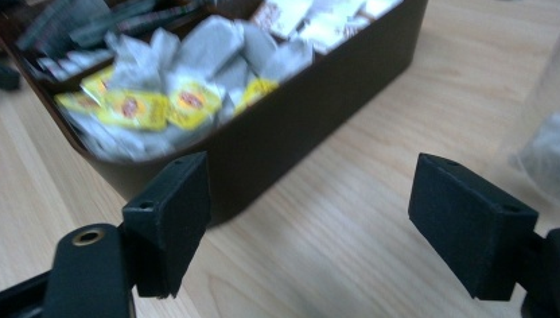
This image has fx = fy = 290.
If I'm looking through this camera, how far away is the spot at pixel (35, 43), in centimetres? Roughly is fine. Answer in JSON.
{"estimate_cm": 21}
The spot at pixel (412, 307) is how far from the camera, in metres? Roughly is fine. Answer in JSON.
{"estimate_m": 0.12}
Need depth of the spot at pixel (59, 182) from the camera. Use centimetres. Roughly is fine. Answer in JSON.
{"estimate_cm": 19}
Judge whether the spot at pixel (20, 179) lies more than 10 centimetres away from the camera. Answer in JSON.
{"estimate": true}
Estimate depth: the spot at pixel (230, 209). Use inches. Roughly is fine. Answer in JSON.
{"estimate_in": 6}
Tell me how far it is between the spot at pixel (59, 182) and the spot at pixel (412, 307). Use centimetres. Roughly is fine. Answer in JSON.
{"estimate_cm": 22}
